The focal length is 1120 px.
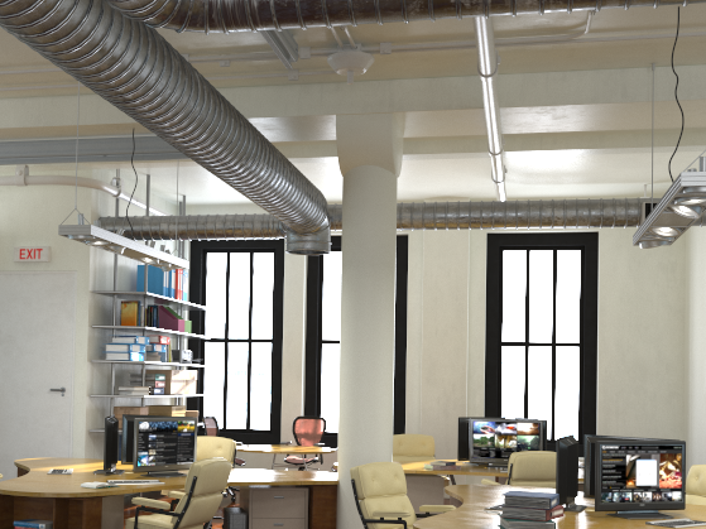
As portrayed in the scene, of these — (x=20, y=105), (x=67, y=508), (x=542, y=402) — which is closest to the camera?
(x=67, y=508)

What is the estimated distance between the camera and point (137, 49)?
6.25 meters

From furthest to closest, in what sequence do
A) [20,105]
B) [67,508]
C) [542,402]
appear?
[542,402] → [20,105] → [67,508]

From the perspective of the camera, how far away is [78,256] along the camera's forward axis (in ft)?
46.4

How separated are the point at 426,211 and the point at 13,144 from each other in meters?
4.71

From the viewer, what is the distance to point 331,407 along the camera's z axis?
77.7 feet

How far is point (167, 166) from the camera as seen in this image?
13.8 meters

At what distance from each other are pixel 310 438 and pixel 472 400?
250 cm

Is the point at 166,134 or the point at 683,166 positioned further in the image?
the point at 683,166

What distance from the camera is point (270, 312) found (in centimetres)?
2365

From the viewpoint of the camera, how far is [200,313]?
1785cm

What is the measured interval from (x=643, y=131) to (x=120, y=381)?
743cm

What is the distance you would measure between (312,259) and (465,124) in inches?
277

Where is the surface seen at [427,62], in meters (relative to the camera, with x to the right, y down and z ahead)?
(0.62, -1.73, 9.94)

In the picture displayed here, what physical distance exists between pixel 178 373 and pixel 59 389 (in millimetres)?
2258

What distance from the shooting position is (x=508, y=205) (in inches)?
513

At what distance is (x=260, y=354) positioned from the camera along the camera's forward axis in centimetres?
2350

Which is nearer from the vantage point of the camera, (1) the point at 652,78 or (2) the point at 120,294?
(1) the point at 652,78

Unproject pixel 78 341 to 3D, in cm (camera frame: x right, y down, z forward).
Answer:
(-350, 98, 1402)

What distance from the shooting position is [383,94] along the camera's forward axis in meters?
10.5

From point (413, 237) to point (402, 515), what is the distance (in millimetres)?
9013

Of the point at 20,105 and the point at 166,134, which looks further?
the point at 20,105

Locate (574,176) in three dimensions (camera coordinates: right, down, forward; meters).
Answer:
(2.85, -1.14, 15.26)
